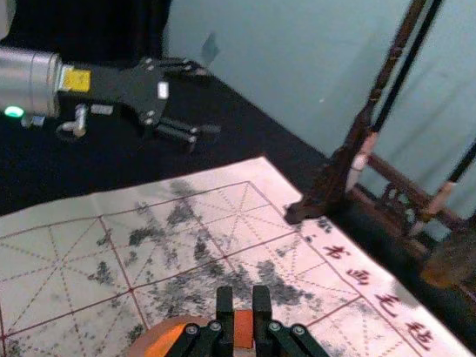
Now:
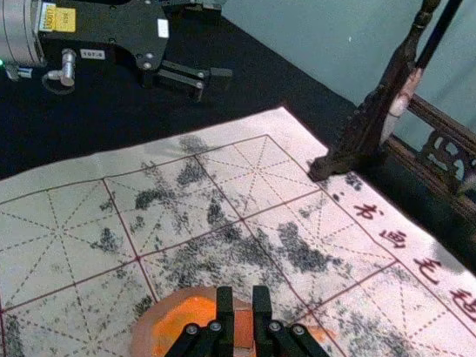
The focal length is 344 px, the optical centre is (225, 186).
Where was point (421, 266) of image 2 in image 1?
[382, 300]
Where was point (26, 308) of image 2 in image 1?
[27, 334]
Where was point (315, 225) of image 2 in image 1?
[290, 264]
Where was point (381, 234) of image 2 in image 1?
[348, 272]
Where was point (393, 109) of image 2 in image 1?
[355, 164]
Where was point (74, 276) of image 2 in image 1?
[72, 305]
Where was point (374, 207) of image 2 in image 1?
[342, 248]
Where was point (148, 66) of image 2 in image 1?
[149, 122]
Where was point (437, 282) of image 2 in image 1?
[395, 315]
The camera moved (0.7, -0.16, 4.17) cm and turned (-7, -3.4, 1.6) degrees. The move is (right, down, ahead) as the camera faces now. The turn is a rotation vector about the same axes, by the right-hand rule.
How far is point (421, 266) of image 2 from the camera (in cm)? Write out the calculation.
Same point in image 1: (382, 300)
Lens distortion: small
Corrected for the turn = (382, 300) rotated by (7, 3.4, -1.6) degrees = (404, 253)
Parallax in x = 404 - 421 = -17 px
Pixels from centre = 404 - 225 = 179 px
Depth = (focal length × move right - pixels from centre × move ahead) / parallax = (344 × 0.7 - 179 × 4.17) / (-17) = (240.8 - 746.43) / (-17) = -505.63 / (-17) = 29.7 cm
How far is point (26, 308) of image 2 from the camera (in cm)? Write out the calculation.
Same point in image 1: (27, 334)
Lens distortion: small
Corrected for the turn = (27, 334) rotated by (7, 3.4, -1.6) degrees = (64, 288)
Parallax in x = 64 - 26 = 38 px
Pixels from centre = 64 - 225 = -161 px
Depth = (focal length × move right - pixels from centre × move ahead) / parallax = (344 × 0.7 - (-161) × 4.17) / 38 = (240.8 - (-671.37)) / 38 = 912.17 / 38 = 24.0 cm
